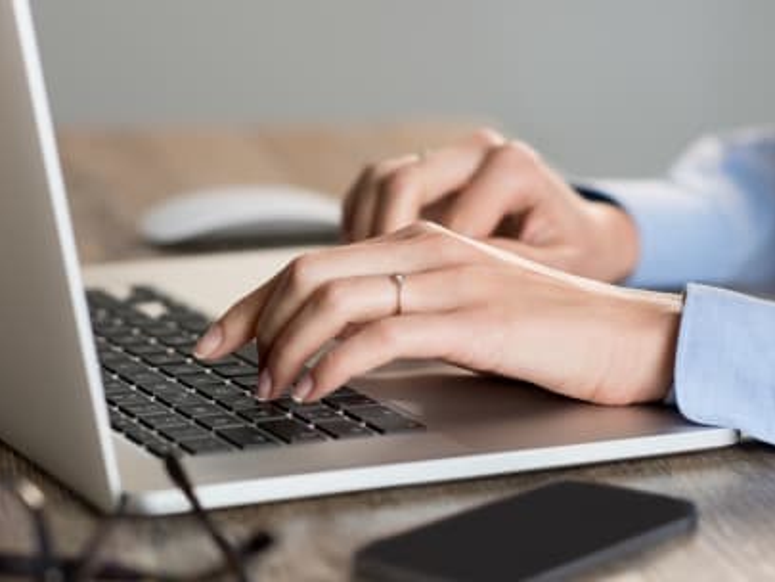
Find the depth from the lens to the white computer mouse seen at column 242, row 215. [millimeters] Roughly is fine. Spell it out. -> one thousand two hundred millimetres
